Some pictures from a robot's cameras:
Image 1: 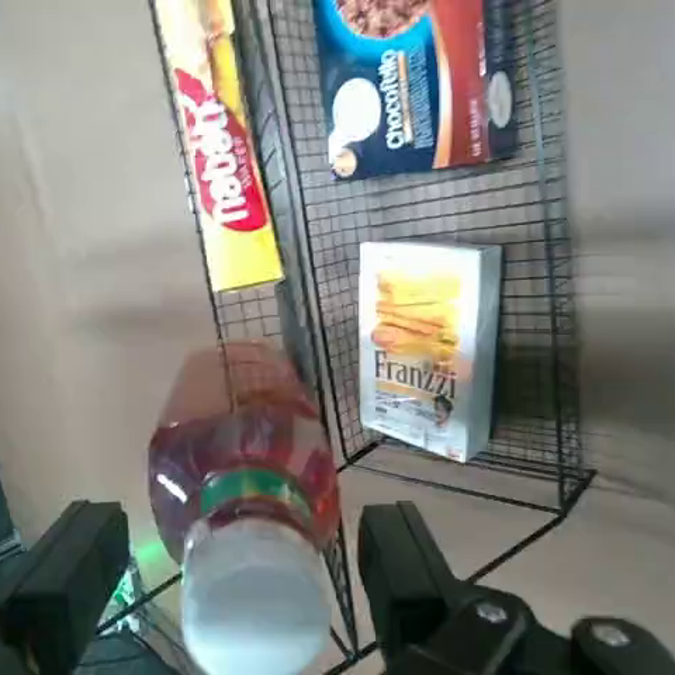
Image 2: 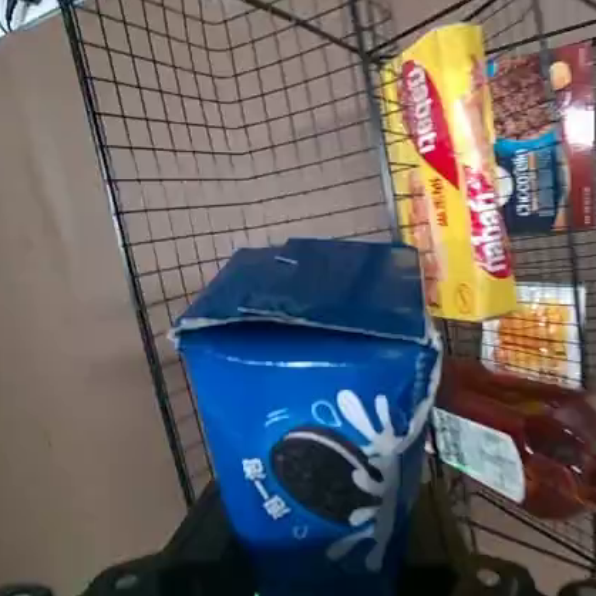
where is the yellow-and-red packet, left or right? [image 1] Left
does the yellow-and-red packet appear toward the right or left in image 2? Right
